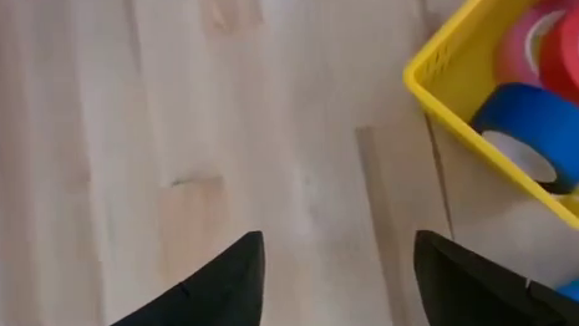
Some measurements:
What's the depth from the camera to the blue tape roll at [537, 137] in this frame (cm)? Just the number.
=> 17.8
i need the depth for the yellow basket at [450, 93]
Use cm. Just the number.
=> 24.3
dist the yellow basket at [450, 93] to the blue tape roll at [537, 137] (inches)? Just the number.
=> 2.9
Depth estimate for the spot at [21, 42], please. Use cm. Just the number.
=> 30.0
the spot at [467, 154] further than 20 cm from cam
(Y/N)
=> Y
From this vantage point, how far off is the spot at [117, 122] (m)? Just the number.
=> 0.279
